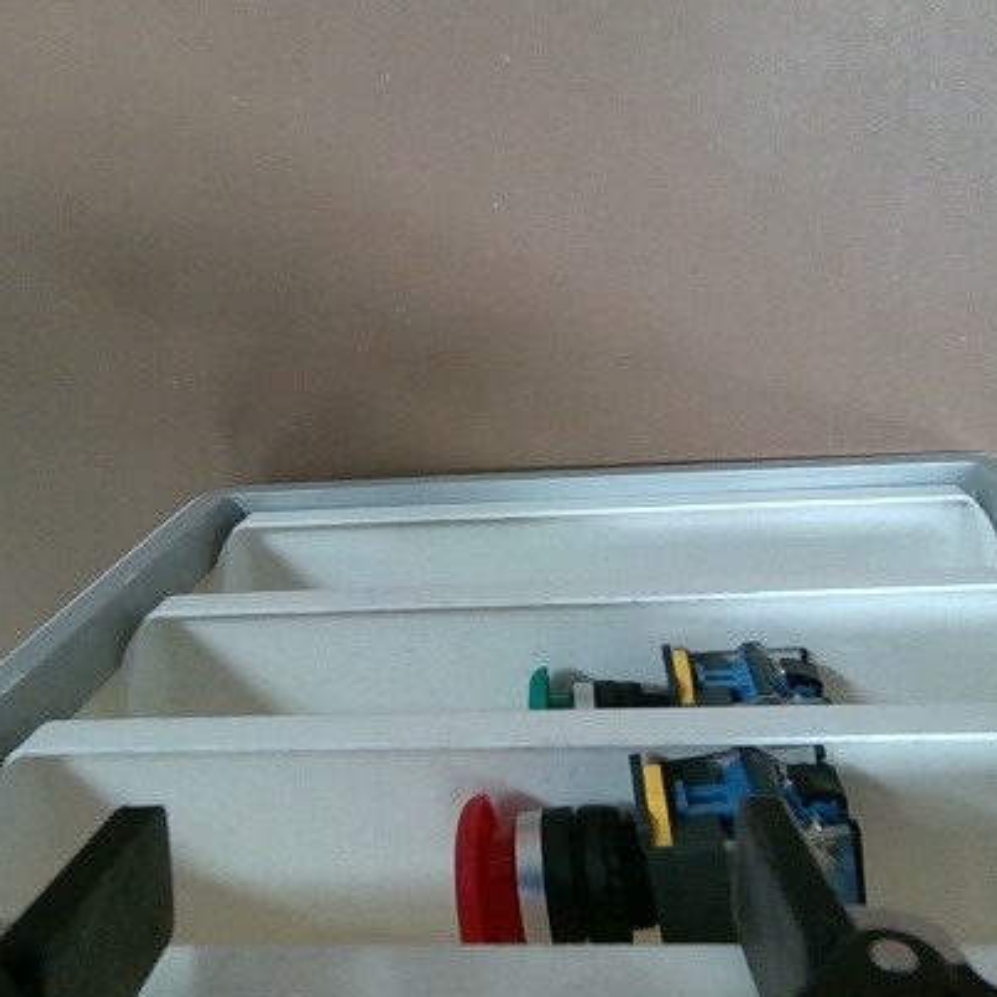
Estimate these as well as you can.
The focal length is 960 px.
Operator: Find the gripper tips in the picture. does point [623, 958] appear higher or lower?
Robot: lower
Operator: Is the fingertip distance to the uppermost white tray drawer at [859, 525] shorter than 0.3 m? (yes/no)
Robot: yes
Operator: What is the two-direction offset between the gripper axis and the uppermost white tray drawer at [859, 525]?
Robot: right 0.122 m, up 0.028 m
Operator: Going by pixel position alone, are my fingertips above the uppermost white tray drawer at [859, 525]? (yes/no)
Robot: no
